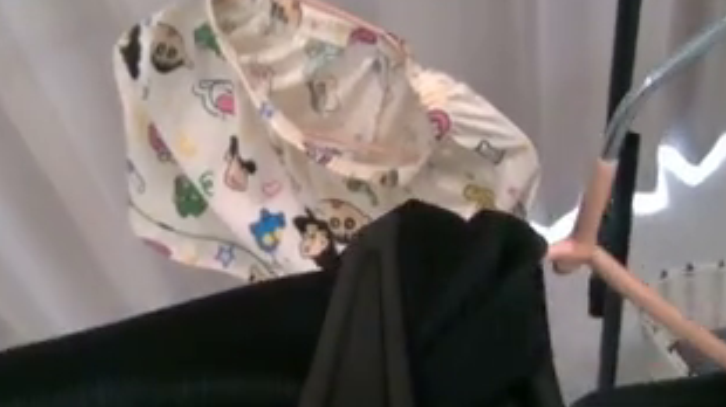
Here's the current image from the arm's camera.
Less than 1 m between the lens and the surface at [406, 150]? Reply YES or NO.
YES
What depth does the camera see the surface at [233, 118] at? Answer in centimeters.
64.7 cm
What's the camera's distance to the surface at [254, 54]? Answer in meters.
0.602 m
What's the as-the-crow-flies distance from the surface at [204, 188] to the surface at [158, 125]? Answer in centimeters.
7.1 cm
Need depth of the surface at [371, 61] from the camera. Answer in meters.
0.559 m
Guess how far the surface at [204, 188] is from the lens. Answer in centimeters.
70.9 cm
